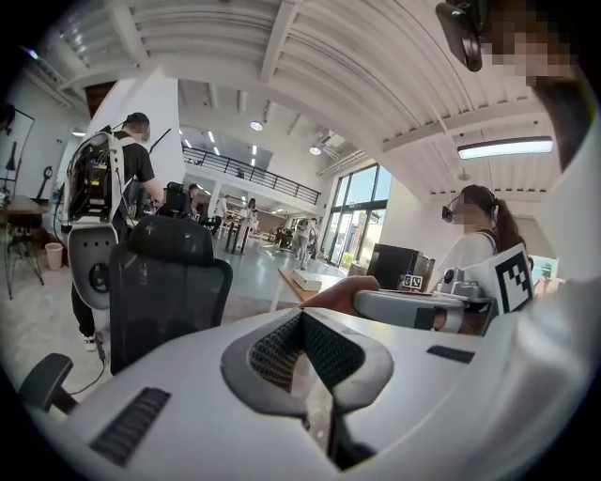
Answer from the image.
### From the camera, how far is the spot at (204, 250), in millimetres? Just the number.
481

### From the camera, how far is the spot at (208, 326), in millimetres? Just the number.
451

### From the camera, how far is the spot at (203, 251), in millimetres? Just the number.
478

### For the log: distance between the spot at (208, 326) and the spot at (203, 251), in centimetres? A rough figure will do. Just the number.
30

